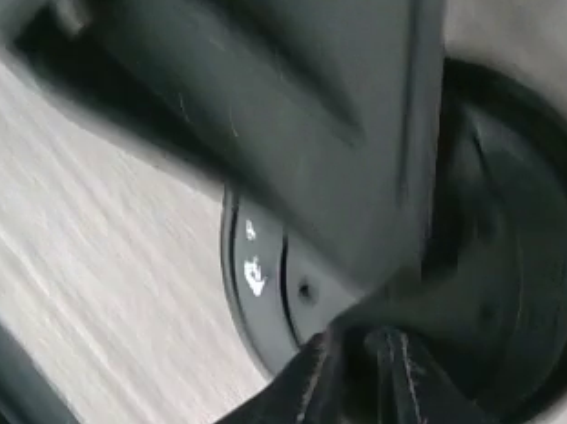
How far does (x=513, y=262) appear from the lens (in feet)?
0.436

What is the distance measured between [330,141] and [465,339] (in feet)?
0.170

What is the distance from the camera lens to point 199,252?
276 mm

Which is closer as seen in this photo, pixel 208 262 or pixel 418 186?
pixel 418 186

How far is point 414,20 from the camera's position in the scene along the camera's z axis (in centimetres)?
10.0

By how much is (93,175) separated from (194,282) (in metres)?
0.058

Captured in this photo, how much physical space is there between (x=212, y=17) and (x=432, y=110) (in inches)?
1.43

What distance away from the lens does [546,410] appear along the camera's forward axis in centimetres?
14.1

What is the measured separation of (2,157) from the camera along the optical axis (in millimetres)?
306

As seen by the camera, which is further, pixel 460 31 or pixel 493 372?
pixel 460 31

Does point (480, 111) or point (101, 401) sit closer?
point (480, 111)

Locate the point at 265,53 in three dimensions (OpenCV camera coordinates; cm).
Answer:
(-0.2, -2.2, 10.4)

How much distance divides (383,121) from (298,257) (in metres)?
0.048

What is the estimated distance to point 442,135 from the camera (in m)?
0.136

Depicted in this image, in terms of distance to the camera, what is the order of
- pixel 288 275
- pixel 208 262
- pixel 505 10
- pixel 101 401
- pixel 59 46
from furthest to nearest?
pixel 101 401 > pixel 208 262 > pixel 505 10 > pixel 288 275 > pixel 59 46

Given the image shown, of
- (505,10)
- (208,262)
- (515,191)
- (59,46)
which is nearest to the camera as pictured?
(59,46)

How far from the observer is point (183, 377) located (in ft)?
0.933

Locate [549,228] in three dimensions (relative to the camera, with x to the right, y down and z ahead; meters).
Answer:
(0.050, 0.003, 0.130)

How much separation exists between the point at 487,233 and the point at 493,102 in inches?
0.99

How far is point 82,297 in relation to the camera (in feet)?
0.980

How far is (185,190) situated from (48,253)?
6.9 centimetres

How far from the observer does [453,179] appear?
5.36 inches

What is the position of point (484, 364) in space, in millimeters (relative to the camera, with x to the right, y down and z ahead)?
(40, 30, 137)
